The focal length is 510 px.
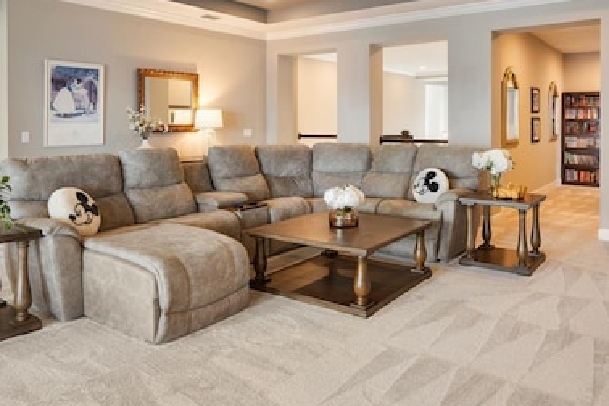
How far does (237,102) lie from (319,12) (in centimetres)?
174

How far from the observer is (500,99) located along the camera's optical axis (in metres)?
5.88

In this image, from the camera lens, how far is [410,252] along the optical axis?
176 inches

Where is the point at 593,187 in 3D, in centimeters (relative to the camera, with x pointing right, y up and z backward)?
(542, 28, -905)

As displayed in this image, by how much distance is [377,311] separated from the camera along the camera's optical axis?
10.9 ft

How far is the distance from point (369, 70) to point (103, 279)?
14.4ft

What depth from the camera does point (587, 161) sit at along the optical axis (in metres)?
9.22

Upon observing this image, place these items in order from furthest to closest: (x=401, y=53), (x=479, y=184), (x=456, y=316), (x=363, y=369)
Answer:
(x=401, y=53), (x=479, y=184), (x=456, y=316), (x=363, y=369)

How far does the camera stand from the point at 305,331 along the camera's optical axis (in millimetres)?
3094

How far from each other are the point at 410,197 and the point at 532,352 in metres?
2.54

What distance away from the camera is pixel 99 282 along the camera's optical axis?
3.32 m

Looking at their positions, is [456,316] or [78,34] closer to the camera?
[456,316]

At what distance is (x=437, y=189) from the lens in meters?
4.71

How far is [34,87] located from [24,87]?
0.09m

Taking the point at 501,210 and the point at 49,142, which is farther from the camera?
the point at 501,210

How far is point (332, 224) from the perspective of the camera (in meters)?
3.87

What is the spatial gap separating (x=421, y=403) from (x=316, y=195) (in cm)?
360

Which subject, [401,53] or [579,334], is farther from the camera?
[401,53]

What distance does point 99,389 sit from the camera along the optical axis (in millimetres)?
2549

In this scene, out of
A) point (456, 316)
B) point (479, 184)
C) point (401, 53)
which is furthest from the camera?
point (401, 53)

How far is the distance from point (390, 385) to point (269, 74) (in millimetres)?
5824

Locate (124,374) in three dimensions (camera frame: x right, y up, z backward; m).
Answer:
(-0.85, -0.82, -2.68)

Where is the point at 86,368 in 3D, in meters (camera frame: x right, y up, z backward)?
(-1.07, -0.81, -2.77)
